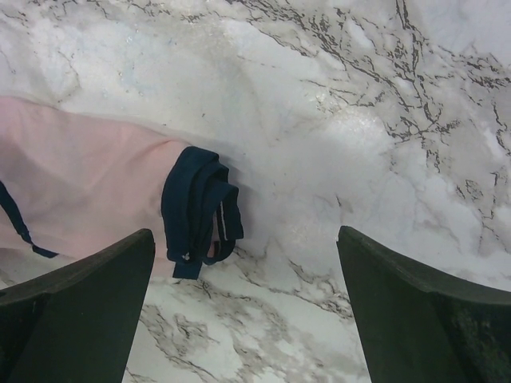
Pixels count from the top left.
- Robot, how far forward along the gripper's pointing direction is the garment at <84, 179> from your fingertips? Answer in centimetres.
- Something like 4.7 centimetres.
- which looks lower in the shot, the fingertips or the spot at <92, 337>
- In the shot, the spot at <92, 337> appears lower than the fingertips.
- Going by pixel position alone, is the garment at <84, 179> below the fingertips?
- No.
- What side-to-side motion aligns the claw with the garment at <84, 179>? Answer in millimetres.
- 98 millimetres left to line up with the garment at <84, 179>.
